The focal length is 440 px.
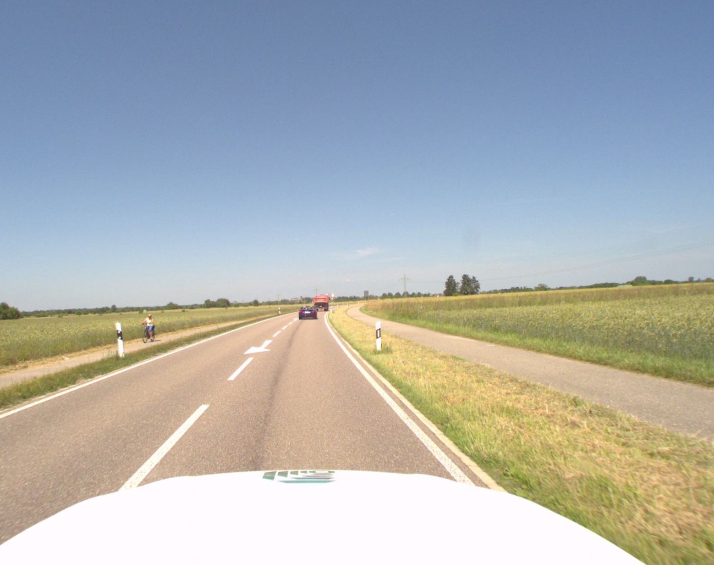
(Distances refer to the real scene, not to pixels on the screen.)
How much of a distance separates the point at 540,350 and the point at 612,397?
21.9 feet

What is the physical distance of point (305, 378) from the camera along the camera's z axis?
8.79m

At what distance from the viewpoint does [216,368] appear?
33.3 feet

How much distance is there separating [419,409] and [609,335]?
967 cm

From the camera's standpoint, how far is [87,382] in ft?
26.8

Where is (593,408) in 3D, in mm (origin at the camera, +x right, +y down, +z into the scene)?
(3202, 1731, 6649)

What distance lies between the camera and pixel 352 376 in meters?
9.22

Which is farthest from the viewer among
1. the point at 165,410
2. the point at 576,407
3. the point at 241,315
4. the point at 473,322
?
the point at 241,315

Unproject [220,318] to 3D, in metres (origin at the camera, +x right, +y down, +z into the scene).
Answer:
(-17.14, 4.33, 52.87)

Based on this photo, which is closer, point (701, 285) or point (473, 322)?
point (473, 322)

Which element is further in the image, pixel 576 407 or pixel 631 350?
pixel 631 350

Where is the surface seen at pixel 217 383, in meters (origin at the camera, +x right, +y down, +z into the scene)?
(-2.75, 1.92, 8.25)

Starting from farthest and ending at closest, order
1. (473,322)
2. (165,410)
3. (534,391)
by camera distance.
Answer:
(473,322)
(534,391)
(165,410)

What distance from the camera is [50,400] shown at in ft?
21.4

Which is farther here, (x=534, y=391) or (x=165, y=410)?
(x=534, y=391)

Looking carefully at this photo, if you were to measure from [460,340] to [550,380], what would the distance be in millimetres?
9744

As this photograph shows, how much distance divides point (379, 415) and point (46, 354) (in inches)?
738

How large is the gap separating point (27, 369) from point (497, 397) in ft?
52.4

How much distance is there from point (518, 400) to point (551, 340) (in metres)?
9.51

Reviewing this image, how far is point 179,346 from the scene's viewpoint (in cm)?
1608

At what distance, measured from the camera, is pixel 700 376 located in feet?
29.7

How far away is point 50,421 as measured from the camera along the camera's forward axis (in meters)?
5.28

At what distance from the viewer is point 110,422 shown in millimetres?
5313
